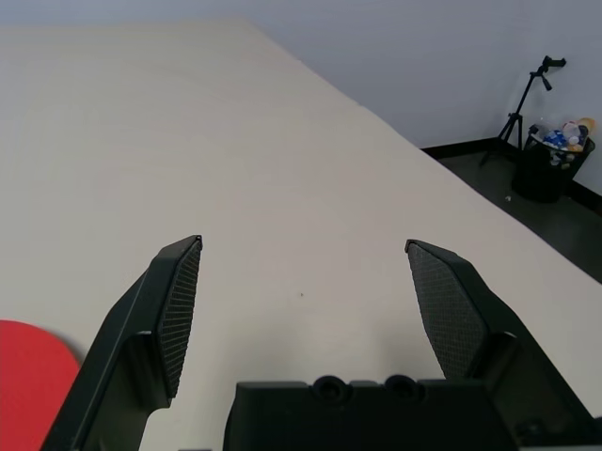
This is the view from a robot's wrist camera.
Q1. i need the depth for the point at (575, 434)
I need it in centimetres. A rough figure will do.
A1. 7 cm

Q2. Please determine how far apart the point at (414, 246) and the point at (120, 381) are. I need it in centimetres. A rough figure will do.
A2. 10 cm

Q3. Tell me how far it is between the point at (416, 317) and the point at (113, 322). I need it in centimetres. A rough figure will do.
A3. 19 cm

